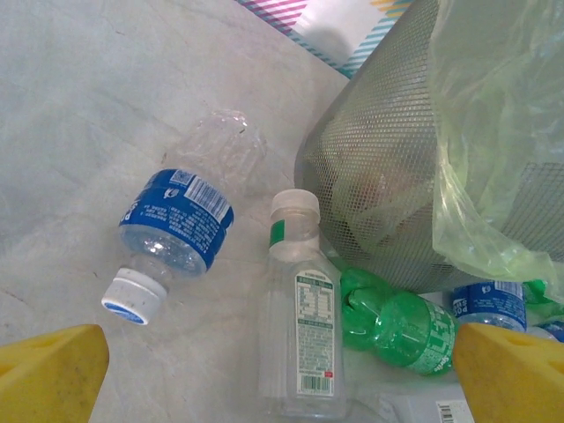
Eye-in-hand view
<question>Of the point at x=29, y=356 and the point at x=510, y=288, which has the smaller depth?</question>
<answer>the point at x=29, y=356</answer>
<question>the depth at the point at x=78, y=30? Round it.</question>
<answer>0.30 m</answer>
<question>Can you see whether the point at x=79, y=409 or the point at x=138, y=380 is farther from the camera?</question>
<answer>the point at x=138, y=380</answer>
